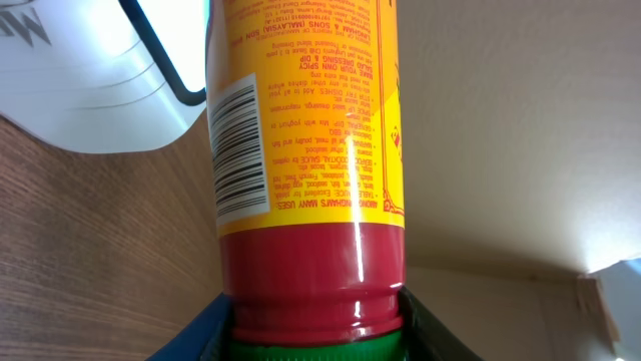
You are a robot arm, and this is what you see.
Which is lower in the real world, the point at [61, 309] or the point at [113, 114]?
the point at [61, 309]
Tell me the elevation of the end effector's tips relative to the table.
13.5 centimetres
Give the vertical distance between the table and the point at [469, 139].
27.6 centimetres
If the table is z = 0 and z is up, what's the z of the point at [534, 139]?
34.1 centimetres
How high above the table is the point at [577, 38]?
30.4 centimetres
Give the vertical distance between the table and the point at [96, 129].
3.6 centimetres
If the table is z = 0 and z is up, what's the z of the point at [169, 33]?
6.8 centimetres
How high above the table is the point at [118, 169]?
0.0 centimetres
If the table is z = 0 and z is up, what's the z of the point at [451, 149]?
26.5 centimetres
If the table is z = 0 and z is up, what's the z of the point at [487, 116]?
27.9 centimetres
